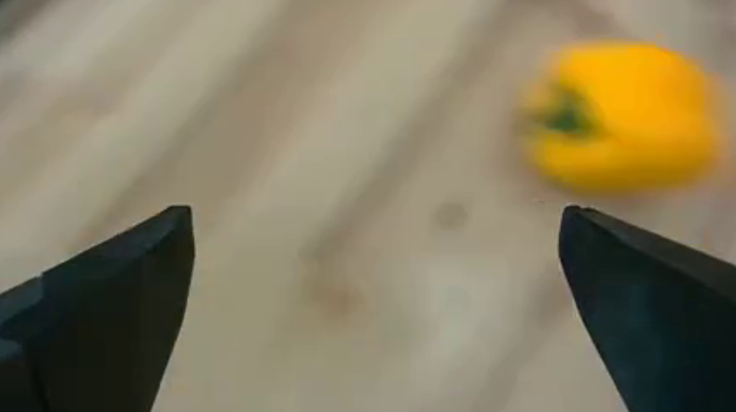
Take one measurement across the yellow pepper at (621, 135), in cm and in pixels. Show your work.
Real size ≈ 7.3 cm
Edges: (621, 42), (621, 194)
Size in the image = 194 - 42 = 152 px
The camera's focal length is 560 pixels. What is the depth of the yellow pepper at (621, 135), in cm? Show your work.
Distance = focal length · real size / size in the image = 560 · 7.3 / 152 = 26.9 cm
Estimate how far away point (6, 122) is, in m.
0.31
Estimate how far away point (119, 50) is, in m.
0.32
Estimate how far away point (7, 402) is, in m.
0.06
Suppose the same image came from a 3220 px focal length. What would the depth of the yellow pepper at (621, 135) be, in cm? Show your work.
Distance = focal length · real size / size in the image = 3220 · 7.3 / 152 = 154.6 cm
